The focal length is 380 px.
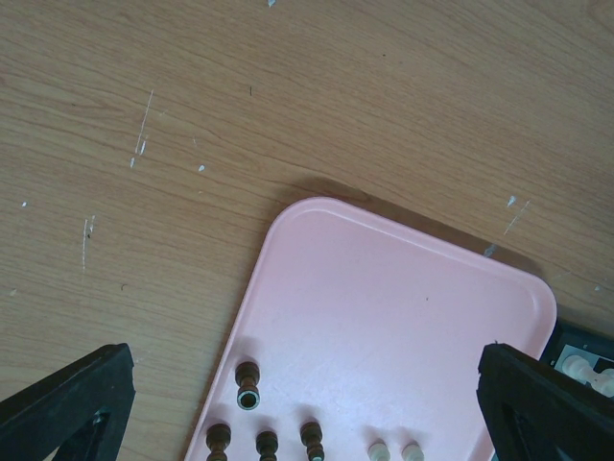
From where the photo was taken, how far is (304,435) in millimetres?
262

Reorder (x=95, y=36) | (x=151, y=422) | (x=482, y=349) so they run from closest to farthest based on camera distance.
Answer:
(x=95, y=36)
(x=151, y=422)
(x=482, y=349)

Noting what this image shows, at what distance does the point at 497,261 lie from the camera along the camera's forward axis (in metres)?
0.260

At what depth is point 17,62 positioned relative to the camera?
20.4 centimetres

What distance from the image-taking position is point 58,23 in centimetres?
20.3

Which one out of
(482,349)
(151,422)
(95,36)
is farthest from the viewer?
(482,349)

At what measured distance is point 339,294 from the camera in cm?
25.3

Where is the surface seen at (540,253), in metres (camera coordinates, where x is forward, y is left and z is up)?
(0.275, -0.175, -0.015)

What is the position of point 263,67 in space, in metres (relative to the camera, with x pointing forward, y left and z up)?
(0.223, 0.024, 0.098)

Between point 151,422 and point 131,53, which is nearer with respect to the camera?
point 131,53

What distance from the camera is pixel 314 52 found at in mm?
226

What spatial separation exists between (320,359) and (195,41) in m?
0.217

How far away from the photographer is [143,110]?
21.7cm

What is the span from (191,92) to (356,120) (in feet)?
0.333

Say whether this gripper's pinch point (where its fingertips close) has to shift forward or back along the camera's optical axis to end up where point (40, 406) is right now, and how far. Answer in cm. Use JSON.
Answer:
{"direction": "back", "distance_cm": 3.1}

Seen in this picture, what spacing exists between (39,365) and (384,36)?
0.298 metres

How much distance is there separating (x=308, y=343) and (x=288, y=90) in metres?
0.165

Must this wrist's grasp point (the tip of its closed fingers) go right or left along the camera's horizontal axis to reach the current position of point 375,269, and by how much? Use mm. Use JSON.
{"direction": "right", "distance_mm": 48}

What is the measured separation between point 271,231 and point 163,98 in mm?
101

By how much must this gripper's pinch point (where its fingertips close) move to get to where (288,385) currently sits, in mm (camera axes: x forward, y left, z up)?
(165, 11, -72)

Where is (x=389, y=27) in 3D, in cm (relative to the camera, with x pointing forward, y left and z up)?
(23.0, -5.3, 12.7)

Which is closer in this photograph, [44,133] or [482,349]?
[44,133]

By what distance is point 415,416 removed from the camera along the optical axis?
281mm

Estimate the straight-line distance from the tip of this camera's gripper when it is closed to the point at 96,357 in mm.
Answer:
49

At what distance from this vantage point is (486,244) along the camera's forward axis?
26.6 cm

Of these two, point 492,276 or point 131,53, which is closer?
point 131,53

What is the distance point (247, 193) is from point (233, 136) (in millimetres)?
35
